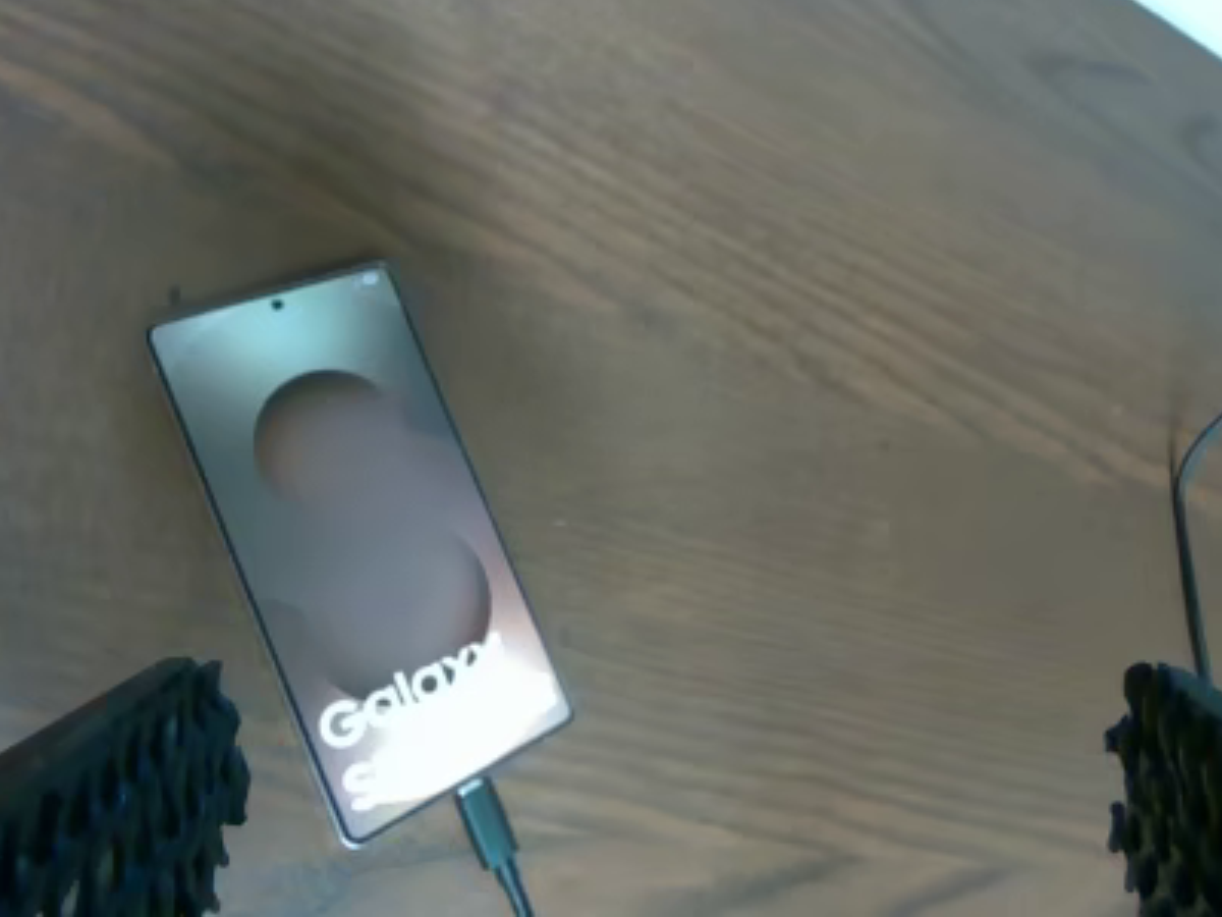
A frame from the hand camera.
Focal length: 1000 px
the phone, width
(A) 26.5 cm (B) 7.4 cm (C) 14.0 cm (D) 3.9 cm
B
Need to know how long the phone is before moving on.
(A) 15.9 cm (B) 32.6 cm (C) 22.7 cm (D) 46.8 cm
A
